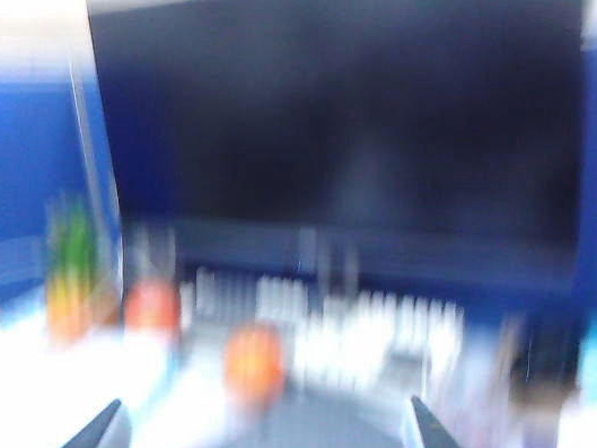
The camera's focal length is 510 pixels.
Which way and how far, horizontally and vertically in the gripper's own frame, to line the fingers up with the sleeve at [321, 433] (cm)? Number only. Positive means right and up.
0.9, -37.1

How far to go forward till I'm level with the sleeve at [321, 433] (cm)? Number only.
25.0

